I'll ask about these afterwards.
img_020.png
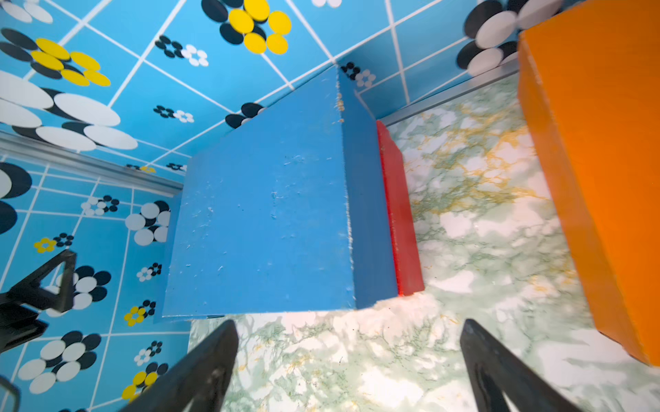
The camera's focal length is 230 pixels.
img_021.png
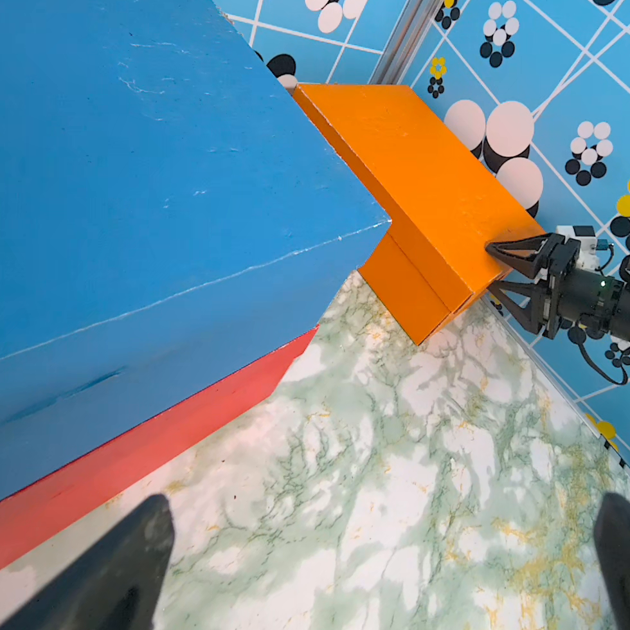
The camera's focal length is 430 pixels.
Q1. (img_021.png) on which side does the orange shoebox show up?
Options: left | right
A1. right

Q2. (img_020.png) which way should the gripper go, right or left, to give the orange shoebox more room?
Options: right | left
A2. left

